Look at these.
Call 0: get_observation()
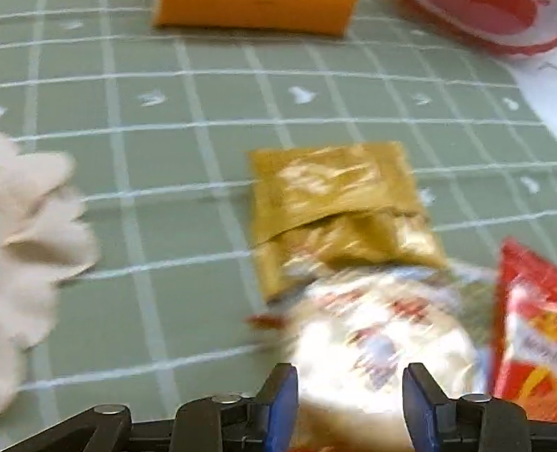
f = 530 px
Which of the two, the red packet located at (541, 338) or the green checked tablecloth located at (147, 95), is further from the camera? the green checked tablecloth
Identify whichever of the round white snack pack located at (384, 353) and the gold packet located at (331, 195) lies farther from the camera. the gold packet
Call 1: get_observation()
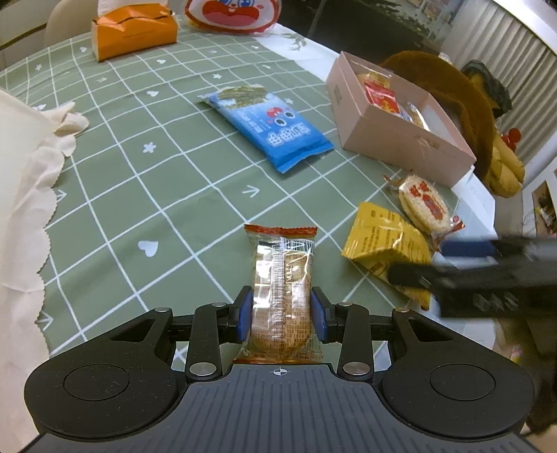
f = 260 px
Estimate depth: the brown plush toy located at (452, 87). about 23.6 in
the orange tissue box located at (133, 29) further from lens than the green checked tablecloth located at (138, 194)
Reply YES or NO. YES
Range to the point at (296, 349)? about 5.1 in
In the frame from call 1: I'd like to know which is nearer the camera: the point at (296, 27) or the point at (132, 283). the point at (132, 283)
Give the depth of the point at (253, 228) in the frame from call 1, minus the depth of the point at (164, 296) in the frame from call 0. -1.9 in
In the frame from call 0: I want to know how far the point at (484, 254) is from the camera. about 11.9 in
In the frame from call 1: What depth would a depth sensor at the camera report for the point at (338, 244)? about 8.8 in
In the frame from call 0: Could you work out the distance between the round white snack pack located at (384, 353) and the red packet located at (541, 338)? about 4.0 in
